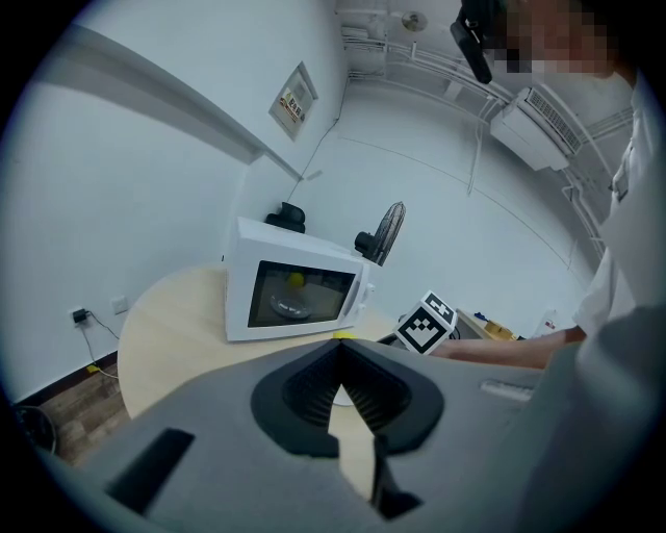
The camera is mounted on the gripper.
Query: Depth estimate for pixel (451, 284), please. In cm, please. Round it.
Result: ~157 cm
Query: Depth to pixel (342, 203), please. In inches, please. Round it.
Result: ~64 in
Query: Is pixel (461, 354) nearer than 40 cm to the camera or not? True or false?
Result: True
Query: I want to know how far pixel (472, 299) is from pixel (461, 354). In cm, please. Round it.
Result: ~202 cm
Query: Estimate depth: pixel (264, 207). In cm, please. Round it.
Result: ~131 cm
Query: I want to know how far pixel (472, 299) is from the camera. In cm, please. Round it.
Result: ~155 cm
